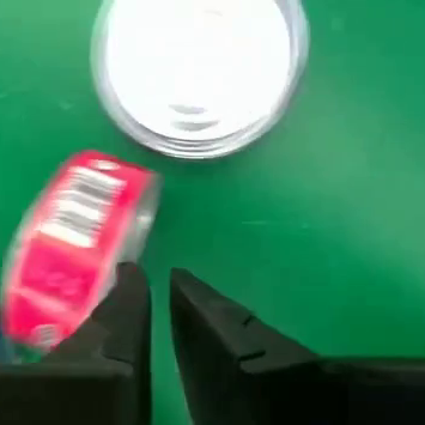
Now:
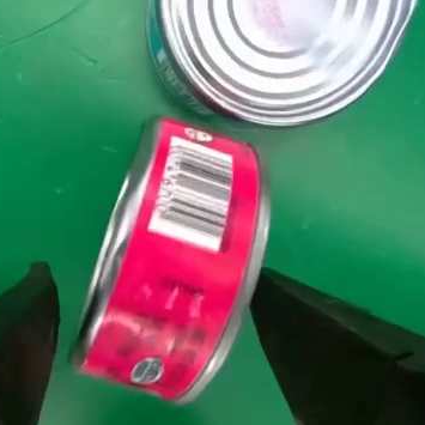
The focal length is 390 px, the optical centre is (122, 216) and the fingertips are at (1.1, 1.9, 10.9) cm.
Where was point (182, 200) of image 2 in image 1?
[69, 211]
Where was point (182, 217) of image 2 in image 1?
[64, 223]
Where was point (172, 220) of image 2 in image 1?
[58, 225]
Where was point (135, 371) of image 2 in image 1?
[39, 333]
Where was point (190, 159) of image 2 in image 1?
[83, 183]
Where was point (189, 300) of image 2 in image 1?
[70, 282]
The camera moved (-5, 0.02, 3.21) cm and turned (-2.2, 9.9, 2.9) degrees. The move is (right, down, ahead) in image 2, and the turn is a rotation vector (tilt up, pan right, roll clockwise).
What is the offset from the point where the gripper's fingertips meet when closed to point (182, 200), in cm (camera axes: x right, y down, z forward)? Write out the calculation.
Match in image 1: (69, 211)
Lens distortion: small
Corrected for the turn = (69, 211) rotated by (2.2, -9.9, -2.9) degrees = (-3, 200)
Parallax in x = -3 - 182 = -185 px
Pixels from centre = -3 - 122 = -125 px
Depth = (focal length * move right - pixels from centre * move ahead) / parallax = (390 * (-5) - (-125) * 3.21) / (-185) = (-1950 - (-401.25)) / (-185) = -1548.75 / (-185) = 8.4 cm
Right of the camera = (x - centre x) * depth / focal length = (182 - 122) * 8.4 / 390 = 1.3 cm
Down from the camera = (y - centre y) * depth / focal length = (200 - 216) * 8.4 / 390 = -0.3 cm
From the fingertips = (right, down, depth) - fingertips = (1.3, -0.3, 8.4) - (1.1, 1.9, 10.9) = (0.2, -2.2, -2.5) cm
Between the fingers? no
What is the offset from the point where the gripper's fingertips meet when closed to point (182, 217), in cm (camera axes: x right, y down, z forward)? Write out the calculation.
Match in image 1: (64, 223)
Lens distortion: small
Corrected for the turn = (64, 223) rotated by (2.2, -9.9, -2.9) degrees = (-7, 213)
Parallax in x = -7 - 182 = -189 px
Pixels from centre = -7 - 122 = -129 px
Depth = (focal length * move right - pixels from centre * move ahead) / parallax = (390 * (-5) - (-129) * 3.21) / (-189) = (-1950 - (-414.09)) / (-189) = -1535.91 / (-189) = 8.1 cm
Right of the camera = (x - centre x) * depth / focal length = (182 - 122) * 8.1 / 390 = 1.2 cm
Down from the camera = (y - centre y) * depth / focal length = (217 - 216) * 8.1 / 390 = 0.0 cm
From the fingertips = (right, down, depth) - fingertips = (1.2, 0.0, 8.1) - (1.1, 1.9, 10.9) = (0.1, -1.9, -2.8) cm
Between the fingers? no
